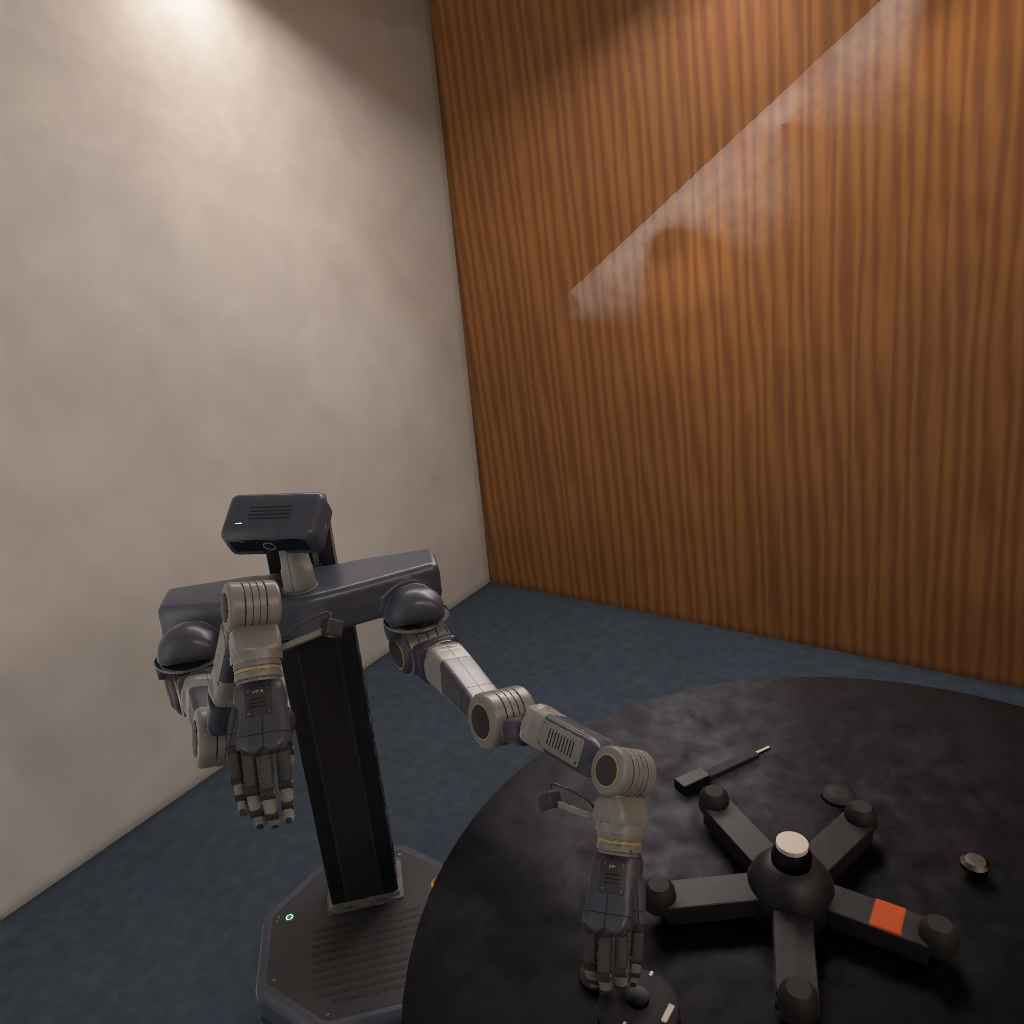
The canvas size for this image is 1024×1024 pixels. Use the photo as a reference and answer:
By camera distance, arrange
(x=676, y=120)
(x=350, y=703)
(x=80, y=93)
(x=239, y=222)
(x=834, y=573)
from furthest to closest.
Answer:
1. (x=834, y=573)
2. (x=676, y=120)
3. (x=239, y=222)
4. (x=80, y=93)
5. (x=350, y=703)

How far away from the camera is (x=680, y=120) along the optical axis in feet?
9.641

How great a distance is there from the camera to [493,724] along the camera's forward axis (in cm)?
128.3

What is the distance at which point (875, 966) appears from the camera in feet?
3.494

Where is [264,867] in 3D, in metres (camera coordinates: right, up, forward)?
(-0.747, -1.072, 2.418)

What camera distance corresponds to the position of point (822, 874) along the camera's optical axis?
1.134 meters

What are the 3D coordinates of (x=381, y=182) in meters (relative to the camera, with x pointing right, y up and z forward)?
(-0.526, 1.327, 3.229)

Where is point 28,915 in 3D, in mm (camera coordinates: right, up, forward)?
(-1399, -1168, 2320)

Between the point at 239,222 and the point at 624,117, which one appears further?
the point at 624,117

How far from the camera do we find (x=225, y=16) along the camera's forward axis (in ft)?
8.428

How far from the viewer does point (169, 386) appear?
255.7cm

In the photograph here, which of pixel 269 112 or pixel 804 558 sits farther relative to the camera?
pixel 804 558

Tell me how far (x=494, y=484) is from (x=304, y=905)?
2.357 metres

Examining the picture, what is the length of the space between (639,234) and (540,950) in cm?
269.8

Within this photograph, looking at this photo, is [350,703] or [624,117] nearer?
[350,703]

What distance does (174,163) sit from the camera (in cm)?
248.3

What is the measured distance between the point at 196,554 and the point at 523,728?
1.848 metres

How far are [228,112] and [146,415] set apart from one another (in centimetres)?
103.3

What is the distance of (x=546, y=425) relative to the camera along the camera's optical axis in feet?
12.150

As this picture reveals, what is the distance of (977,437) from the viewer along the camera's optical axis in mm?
2746

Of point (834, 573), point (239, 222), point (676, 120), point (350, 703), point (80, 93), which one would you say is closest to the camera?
point (350, 703)

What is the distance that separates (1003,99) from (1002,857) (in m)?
2.253

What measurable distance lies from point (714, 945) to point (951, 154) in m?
2.488
